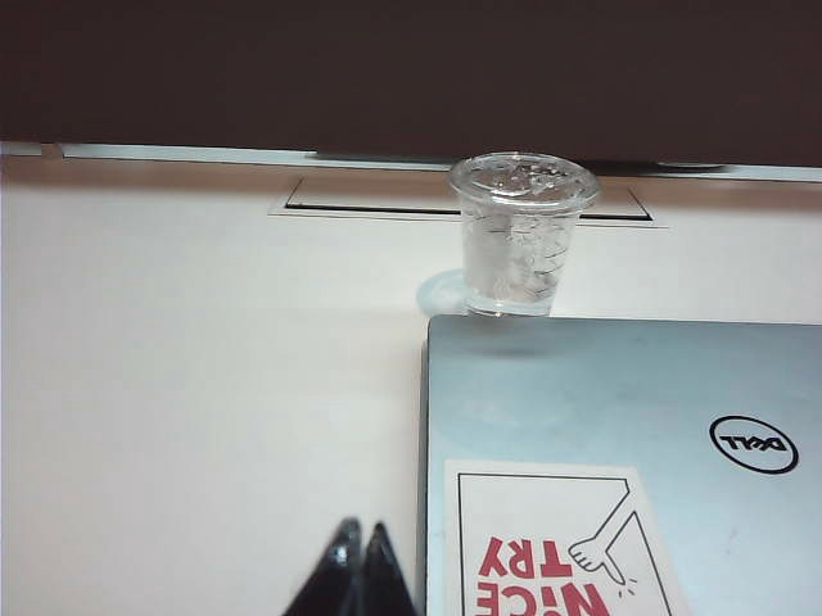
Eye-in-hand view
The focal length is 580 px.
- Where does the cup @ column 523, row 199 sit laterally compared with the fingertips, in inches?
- right by 2.6 inches
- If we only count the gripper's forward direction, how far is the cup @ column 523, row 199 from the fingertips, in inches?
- 10.4 inches
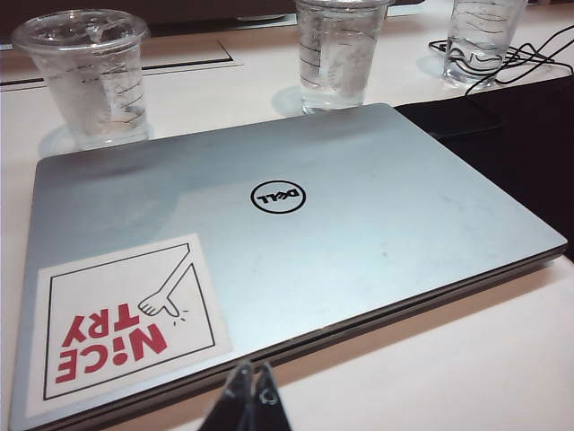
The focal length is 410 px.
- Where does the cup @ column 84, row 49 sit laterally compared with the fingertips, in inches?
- left by 5.4 inches
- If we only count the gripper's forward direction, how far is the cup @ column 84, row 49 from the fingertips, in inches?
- 9.4 inches
